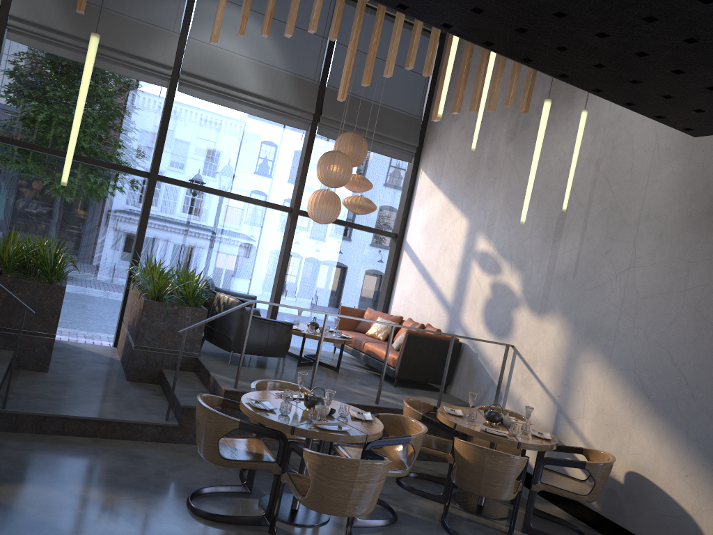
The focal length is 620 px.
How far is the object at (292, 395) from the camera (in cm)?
499.8
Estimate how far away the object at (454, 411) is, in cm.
571.2
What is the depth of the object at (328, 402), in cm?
443.4
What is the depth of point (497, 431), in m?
5.239
